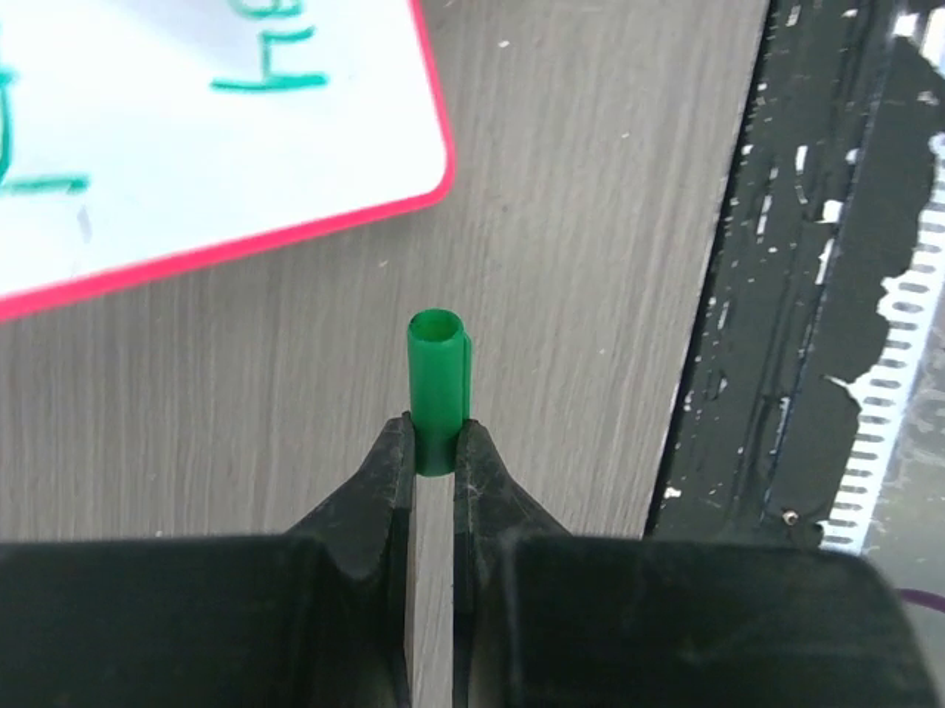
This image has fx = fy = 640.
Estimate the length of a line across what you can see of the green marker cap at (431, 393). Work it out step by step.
Physical size ≈ 1.2 cm
Endpoints: (411, 393), (468, 393)
Apparent size = 468 − 411 = 57 px
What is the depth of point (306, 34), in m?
0.247
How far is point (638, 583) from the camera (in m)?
0.033
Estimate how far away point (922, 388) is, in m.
0.360
